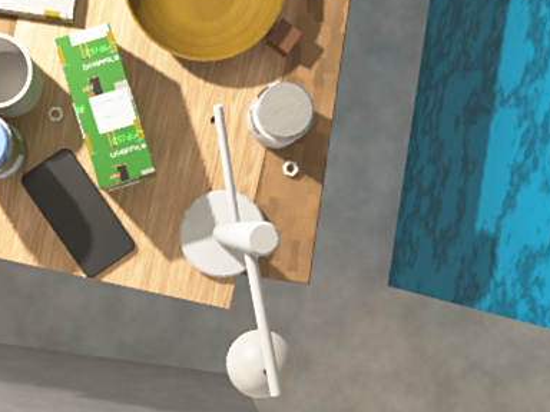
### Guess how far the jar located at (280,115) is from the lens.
38.7 inches.

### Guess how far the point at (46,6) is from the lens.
40.5 inches.

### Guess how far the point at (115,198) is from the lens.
41.6 inches.

